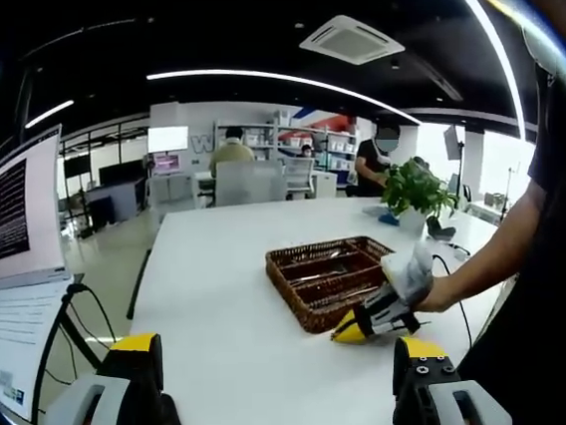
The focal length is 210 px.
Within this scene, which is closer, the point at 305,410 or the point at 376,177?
the point at 305,410

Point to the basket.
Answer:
[321,275]

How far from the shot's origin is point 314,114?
4960 millimetres

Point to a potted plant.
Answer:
[411, 190]

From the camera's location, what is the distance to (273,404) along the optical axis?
0.643ft

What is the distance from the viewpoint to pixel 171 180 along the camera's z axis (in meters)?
1.81

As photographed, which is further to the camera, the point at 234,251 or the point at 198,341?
the point at 234,251

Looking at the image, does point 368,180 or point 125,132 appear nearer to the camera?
point 368,180

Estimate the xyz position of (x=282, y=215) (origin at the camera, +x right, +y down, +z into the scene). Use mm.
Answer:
(-2, 17, 1026)

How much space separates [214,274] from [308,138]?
16.017ft

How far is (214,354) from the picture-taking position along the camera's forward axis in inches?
10.67

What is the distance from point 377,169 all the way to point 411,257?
5.369 feet

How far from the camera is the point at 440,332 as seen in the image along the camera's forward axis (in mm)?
292

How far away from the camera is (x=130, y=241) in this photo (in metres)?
2.37

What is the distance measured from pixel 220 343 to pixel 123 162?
4.99m

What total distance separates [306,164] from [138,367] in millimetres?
3169

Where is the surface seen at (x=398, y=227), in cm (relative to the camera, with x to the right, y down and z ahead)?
(55.4, 6.1, 90.4)

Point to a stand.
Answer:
(87, 335)

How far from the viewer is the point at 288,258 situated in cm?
56.5

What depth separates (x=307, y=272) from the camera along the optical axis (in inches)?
19.66
